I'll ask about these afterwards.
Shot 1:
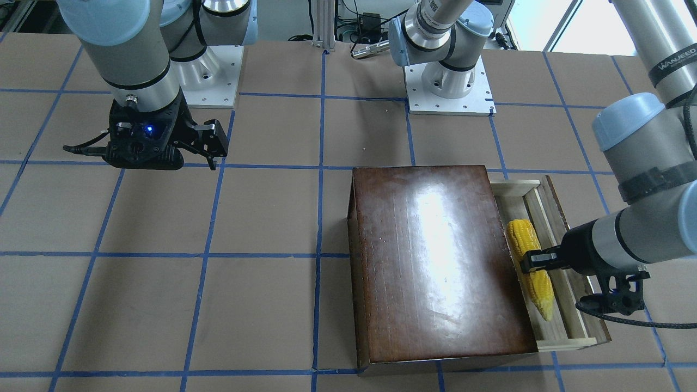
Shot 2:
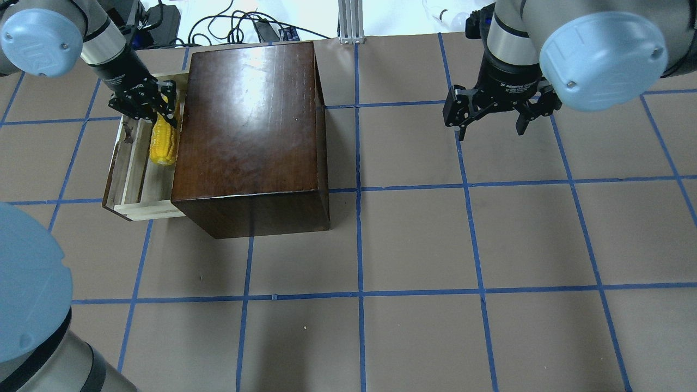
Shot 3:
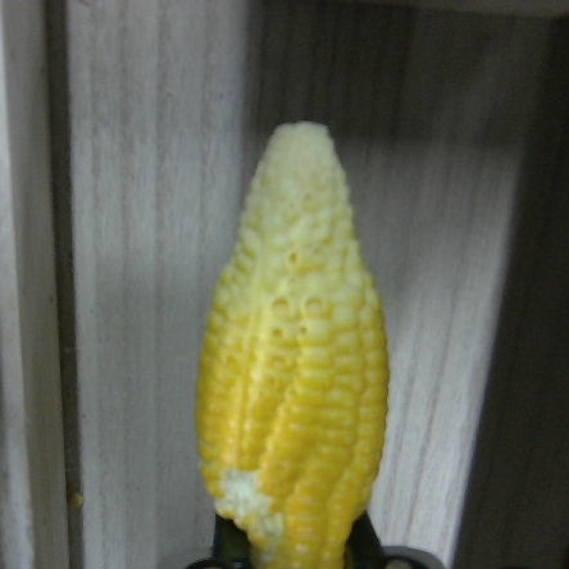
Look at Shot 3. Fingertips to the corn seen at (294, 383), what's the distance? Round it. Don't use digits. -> Six centimetres
